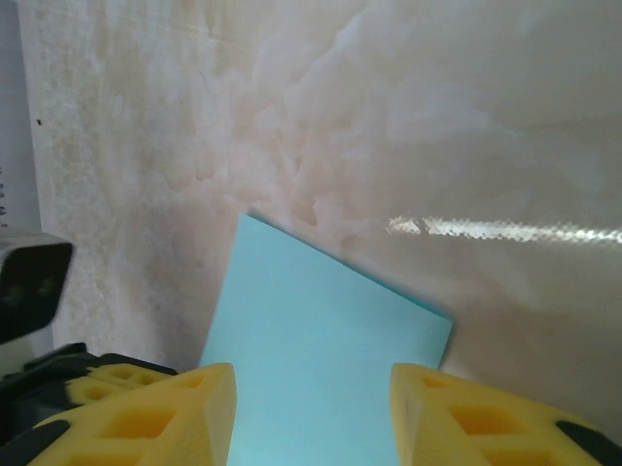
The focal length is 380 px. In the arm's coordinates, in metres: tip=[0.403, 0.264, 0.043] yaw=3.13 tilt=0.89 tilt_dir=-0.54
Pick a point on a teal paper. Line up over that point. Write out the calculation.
Teal paper: pixel (312, 334)
Spot straight below the gripper: (387, 351)
Error right in the image ≈ -0.033 m
Error up in the image ≈ -0.002 m
Image right, in the arm's axes = (cos(yaw), sin(yaw)) = (cos(3.13), sin(3.13)) = (-1.000, 0.012)
Image up, in the arm's axes = (-sin(yaw), cos(yaw)) = (-0.012, -1.000)
Move = error right × image right + error up × image up = -0.033 × (-1.000, 0.012) + (-0.002) × (-0.012, -1.000) = (0.033, 0.002) m
Goal = tip + move = (0.403, 0.264) + (0.033, 0.002) = (0.436, 0.266) m
Length of the move = √(0.033² + 0.002²) = 0.033 m
Lined up already (within 0.02 m)? 0.033 ≥ 0.02, so no
